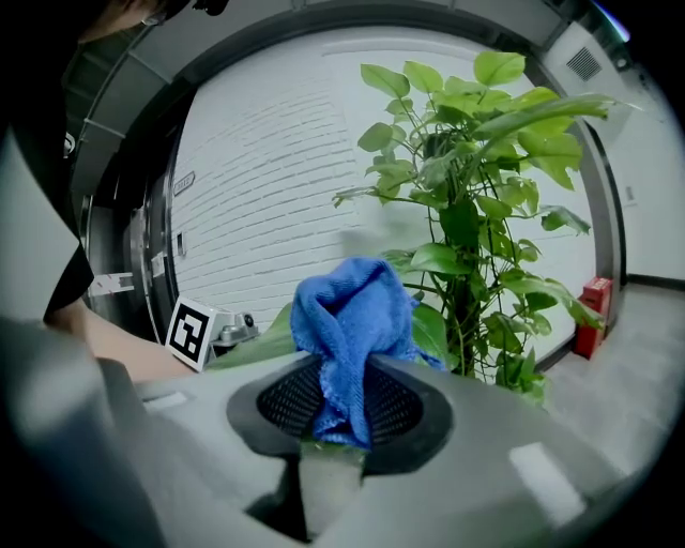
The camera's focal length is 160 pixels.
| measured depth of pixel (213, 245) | 80cm |
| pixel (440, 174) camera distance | 19cm |
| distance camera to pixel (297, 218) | 73cm |
